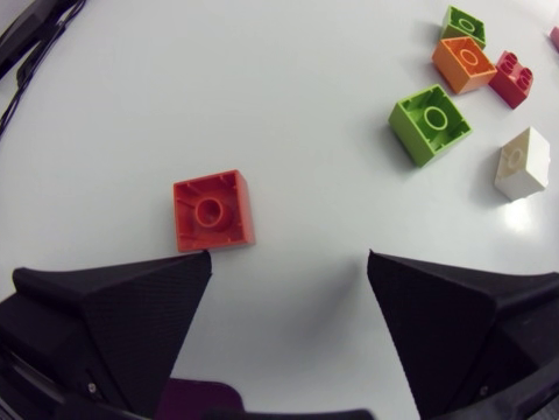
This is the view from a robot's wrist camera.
The depth at the point at (315, 42) is 0.15 metres.
The depth at the point at (461, 12) is 0.12 metres.
The depth at the point at (252, 306) is 0.12 metres.
The depth at the point at (502, 202) is 0.11 metres.
The depth at the point at (182, 196) is 0.12 metres.
The depth at the point at (415, 23) is 0.14 metres.
